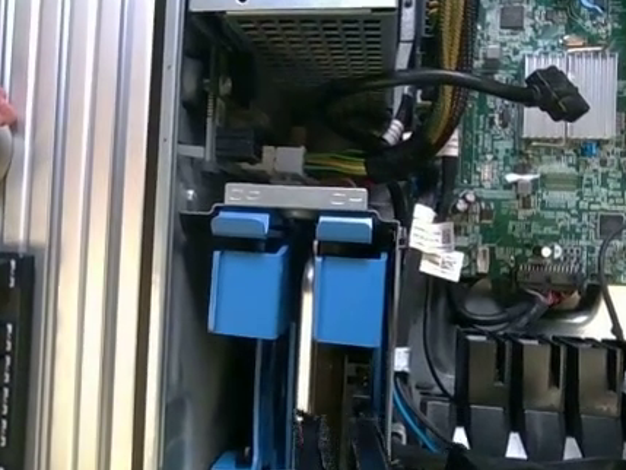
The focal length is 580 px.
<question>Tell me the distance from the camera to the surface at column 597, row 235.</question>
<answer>about 29.5 centimetres</answer>
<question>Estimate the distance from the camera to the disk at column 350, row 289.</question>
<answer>about 17.4 centimetres</answer>
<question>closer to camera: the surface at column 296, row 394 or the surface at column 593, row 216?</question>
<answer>the surface at column 296, row 394</answer>
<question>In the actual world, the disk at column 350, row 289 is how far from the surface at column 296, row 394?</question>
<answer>about 4.0 centimetres</answer>
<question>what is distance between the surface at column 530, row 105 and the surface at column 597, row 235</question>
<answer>about 10.4 centimetres</answer>
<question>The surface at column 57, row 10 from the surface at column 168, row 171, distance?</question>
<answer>about 26.1 centimetres</answer>
